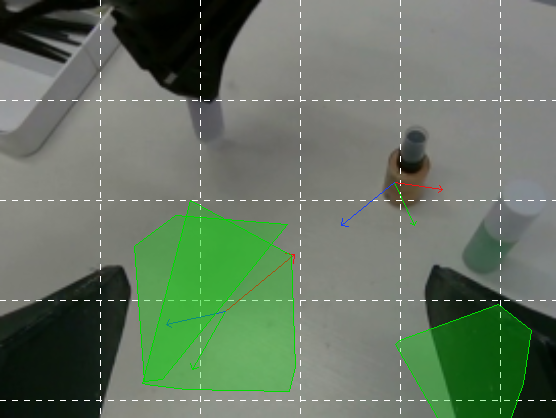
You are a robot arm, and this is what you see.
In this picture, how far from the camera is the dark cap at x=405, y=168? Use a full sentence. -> From the viewpoint of this photo, the dark cap at x=405, y=168 is 0.430 meters away.
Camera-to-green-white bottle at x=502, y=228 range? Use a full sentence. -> The green-white bottle at x=502, y=228 lies at roughly 0.368 meters from the camera.
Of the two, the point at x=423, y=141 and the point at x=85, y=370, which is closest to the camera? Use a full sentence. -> Comparing the point at x=423, y=141 with the point at x=85, y=370, the nearer to the camera is the point at x=85, y=370.
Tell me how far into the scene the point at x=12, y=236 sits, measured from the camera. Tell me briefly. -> The point at x=12, y=236 sits 0.497 meters from the camera.
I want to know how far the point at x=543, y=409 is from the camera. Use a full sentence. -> Looking through the camera, the point at x=543, y=409 is about 0.082 meters away.
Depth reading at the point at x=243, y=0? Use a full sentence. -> The camera is separated from the point at x=243, y=0 by 0.344 meters.
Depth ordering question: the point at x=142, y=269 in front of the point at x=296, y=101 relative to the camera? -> Yes
